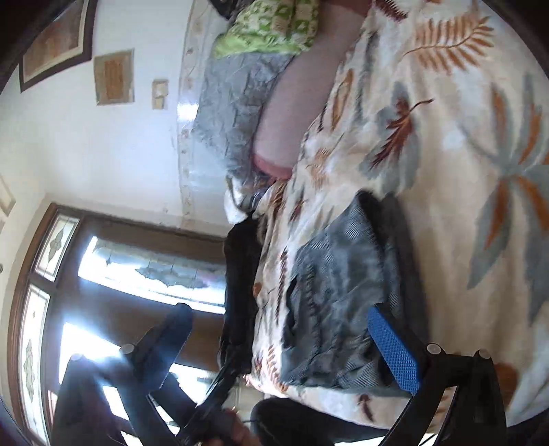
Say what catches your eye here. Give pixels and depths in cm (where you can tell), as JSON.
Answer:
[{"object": "window", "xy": [137, 268]}, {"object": "pants", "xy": [336, 302], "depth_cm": 21.5}]

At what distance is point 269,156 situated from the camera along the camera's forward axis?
29.64 inches

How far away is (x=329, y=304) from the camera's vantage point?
227 mm

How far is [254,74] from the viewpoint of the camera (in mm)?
480

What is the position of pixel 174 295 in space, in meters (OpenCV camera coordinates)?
(-0.710, 0.372, 1.297)

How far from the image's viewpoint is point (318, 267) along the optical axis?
258mm

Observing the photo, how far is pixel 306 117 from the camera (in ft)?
1.917

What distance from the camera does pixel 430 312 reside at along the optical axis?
0.131 metres

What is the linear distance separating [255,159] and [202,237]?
961 millimetres

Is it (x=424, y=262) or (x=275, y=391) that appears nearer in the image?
(x=424, y=262)

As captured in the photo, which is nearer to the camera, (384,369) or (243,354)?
(384,369)

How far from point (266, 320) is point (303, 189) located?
40.1 cm

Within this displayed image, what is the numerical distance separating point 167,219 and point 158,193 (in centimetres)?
26.8

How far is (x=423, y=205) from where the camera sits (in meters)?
0.159

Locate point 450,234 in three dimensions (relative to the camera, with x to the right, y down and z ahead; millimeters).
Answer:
(135, -6, 125)

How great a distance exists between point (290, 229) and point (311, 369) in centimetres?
42.9

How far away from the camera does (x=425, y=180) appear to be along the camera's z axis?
158mm

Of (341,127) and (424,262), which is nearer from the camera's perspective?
(424,262)
